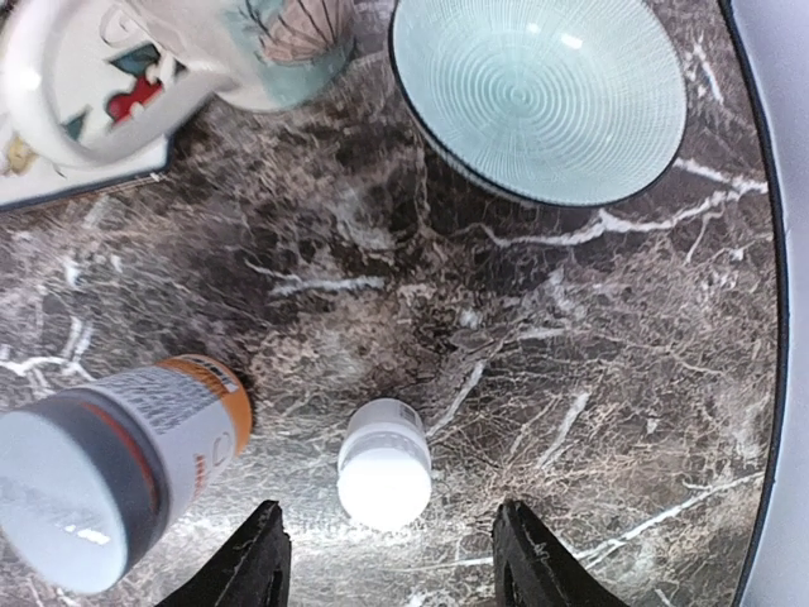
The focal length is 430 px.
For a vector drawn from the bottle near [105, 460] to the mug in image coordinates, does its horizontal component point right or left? Right.
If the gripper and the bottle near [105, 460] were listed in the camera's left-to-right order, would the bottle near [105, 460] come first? Yes.
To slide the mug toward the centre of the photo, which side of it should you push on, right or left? Left.
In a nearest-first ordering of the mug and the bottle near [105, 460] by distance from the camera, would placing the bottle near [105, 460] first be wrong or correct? Correct.
